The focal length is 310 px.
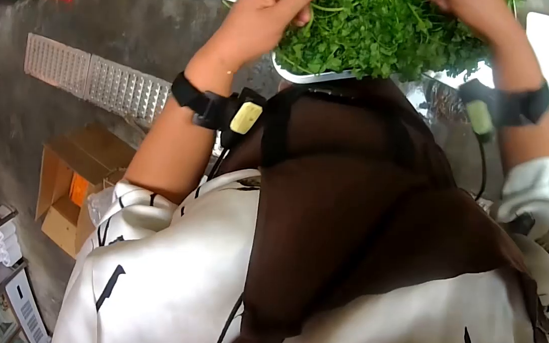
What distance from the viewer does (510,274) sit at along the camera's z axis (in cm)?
14.0

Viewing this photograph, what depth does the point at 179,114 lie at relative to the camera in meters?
0.294

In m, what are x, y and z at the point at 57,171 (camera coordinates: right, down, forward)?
(-1.002, 0.035, 1.180)

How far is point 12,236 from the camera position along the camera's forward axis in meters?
1.837

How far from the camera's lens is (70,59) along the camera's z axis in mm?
1305

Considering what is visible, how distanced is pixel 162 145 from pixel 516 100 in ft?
1.172

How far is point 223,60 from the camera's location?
0.274 meters

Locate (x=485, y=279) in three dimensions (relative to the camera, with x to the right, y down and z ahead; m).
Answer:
(0.119, 0.067, 0.141)

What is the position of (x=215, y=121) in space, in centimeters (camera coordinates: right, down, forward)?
(-6.2, -5.1, 31.5)

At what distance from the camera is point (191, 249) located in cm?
16.1

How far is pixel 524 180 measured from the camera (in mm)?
250

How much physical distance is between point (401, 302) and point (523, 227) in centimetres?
21.2

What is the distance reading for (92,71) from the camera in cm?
132.5

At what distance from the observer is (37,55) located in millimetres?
1346
